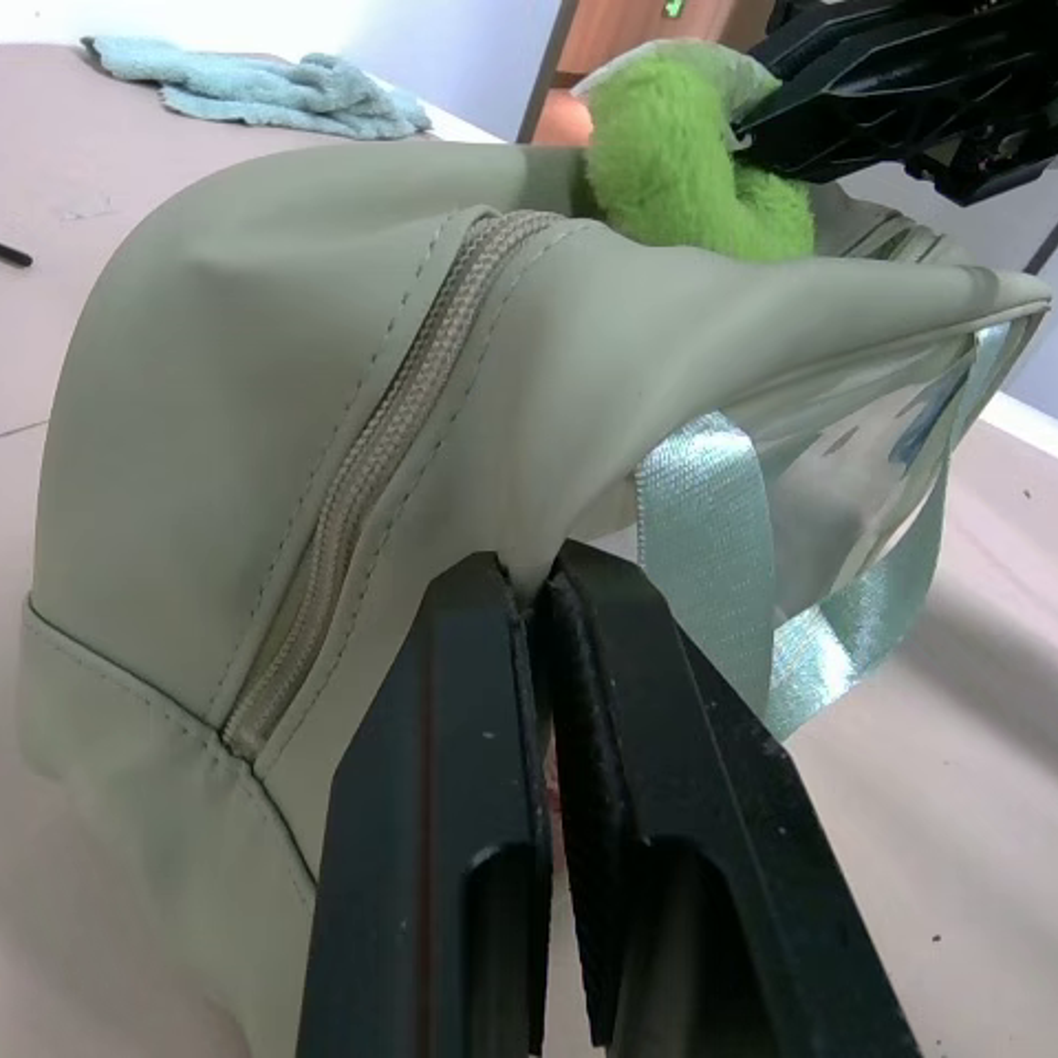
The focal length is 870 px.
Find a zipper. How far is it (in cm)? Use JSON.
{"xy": [395, 424], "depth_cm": 11.6}
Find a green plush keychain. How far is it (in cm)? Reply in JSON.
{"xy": [671, 186], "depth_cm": 14.9}
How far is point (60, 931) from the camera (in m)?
0.176
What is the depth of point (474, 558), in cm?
10.0
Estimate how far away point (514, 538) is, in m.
0.101
